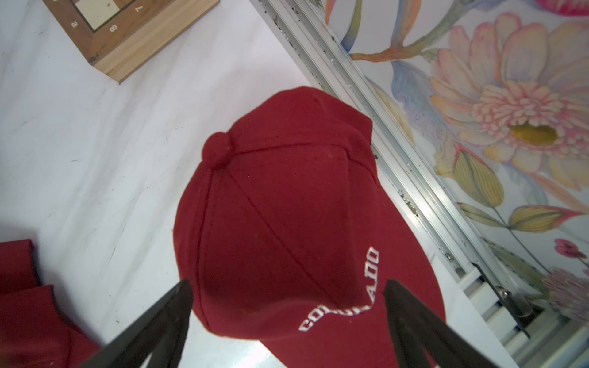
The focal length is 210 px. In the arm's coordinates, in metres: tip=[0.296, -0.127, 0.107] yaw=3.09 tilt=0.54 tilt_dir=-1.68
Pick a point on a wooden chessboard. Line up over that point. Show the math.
Wooden chessboard: at (117, 31)
Spot straight below the gripper: (285, 243)
Gap right in the picture ≈ -0.136 m
Gap up in the picture ≈ 0.162 m
Picture right, in the arm's axes = (cos(yaw), sin(yaw)) = (cos(3.09), sin(3.09)) = (-0.999, 0.052)
Picture up, in the arm's axes = (-sin(yaw), cos(yaw)) = (-0.052, -0.999)
Move = gap right × picture right + gap up × picture up = -0.136 × (-0.999, 0.052) + 0.162 × (-0.052, -0.999) = (0.127, -0.169) m
Target = tip + move = (0.296, -0.127) + (0.127, -0.169) = (0.423, -0.296) m
Distance to move = √(0.127² + (-0.169)²) = 0.211 m
Lined up already (within 0.02 m)? 0.211 ≥ 0.02, so no
